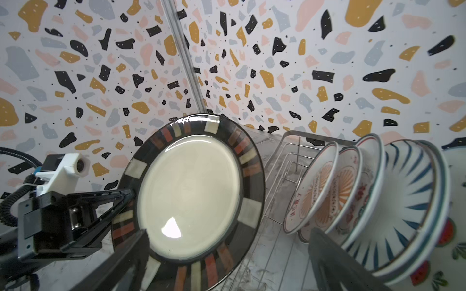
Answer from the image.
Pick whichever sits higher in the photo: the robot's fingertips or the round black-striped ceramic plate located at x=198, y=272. In the photo, the robot's fingertips appear higher than the round black-striped ceramic plate located at x=198, y=272.
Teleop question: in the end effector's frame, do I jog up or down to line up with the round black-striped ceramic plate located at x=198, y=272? Shift down.
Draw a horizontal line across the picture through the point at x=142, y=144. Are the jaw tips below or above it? The jaw tips appear below the point at x=142, y=144 in the picture.
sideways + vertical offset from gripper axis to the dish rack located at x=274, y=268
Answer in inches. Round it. Move the gripper 3 inches right and 10 inches down.
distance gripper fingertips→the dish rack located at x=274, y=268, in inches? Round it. Approximately 11 inches.
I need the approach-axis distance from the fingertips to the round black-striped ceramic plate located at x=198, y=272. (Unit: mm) 36 millimetres or so.
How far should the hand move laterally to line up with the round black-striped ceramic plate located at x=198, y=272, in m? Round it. Just about 0.03 metres left.
